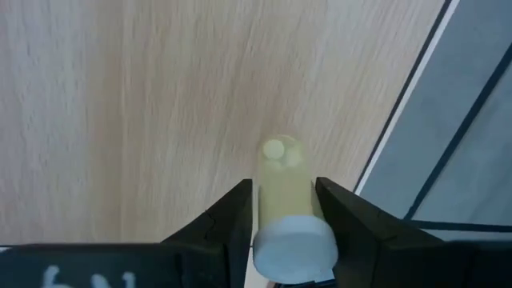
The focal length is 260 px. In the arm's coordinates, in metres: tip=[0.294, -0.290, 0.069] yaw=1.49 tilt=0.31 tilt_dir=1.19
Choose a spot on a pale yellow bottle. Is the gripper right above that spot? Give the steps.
Pale yellow bottle: at (294, 250)
Going straight down, the gripper lands at: (284, 189)
Error right in the image ≈ -0.010 m, after correcting for the viewing angle (in raw pixels, the point is right of the landing spot)
Error up in the image ≈ 0.002 m
Image right, in the arm's axes = (cos(yaw), sin(yaw)) = (cos(1.49), sin(1.49)) = (0.081, 0.997)
Image up, in the arm's axes = (-sin(yaw), cos(yaw)) = (-0.997, 0.081)
Move = error right × image right + error up × image up = -0.010 × (0.081, 0.997) + 0.002 × (-0.997, 0.081) = (-0.003, -0.010) m
Target = tip + move = (0.294, -0.290) + (-0.003, -0.010) = (0.291, -0.300) m
Length of the move = √((-0.003)² + (-0.010)²) = 0.010 m
Lined up (within 0.02 m)? 0.010 < 0.02, so yes
